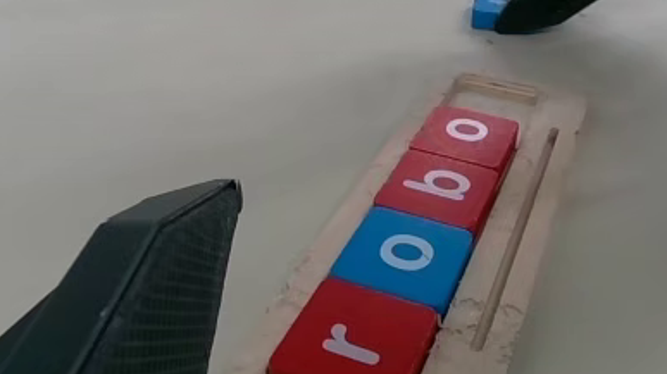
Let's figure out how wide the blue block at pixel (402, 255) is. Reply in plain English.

roughly 34 mm

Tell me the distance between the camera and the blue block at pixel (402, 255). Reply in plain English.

I'd say 194 mm.

